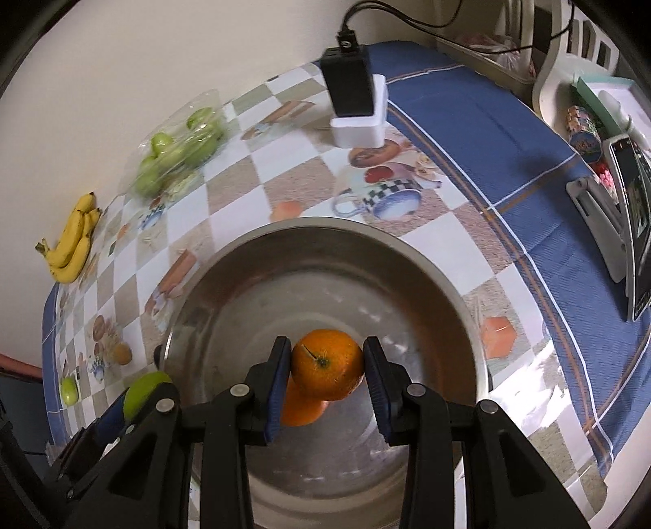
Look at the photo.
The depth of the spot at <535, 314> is 0.133 metres.
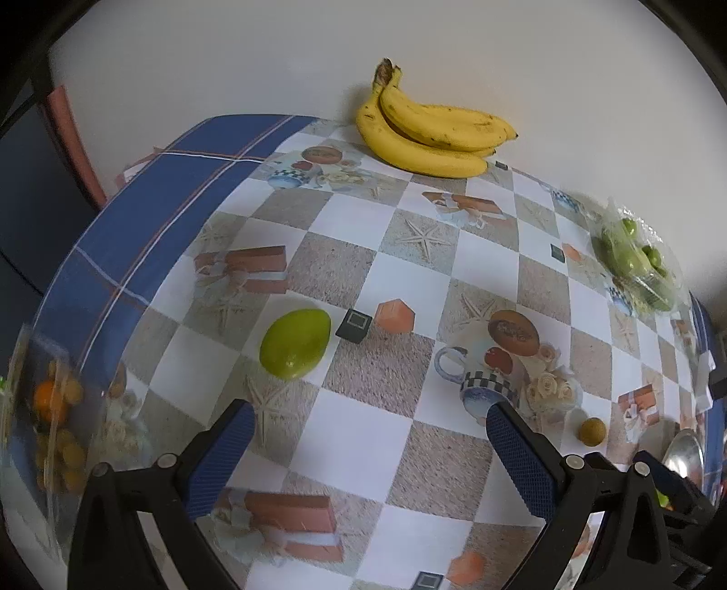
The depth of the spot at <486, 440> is 0.175 metres.
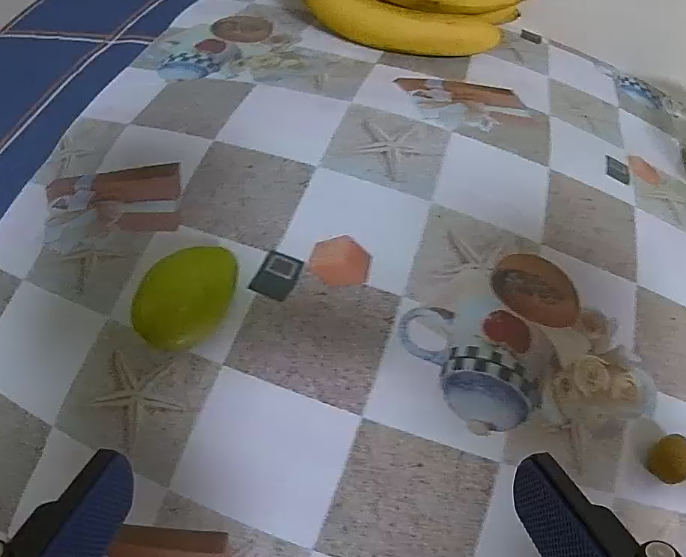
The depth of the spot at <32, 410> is 0.180 metres.
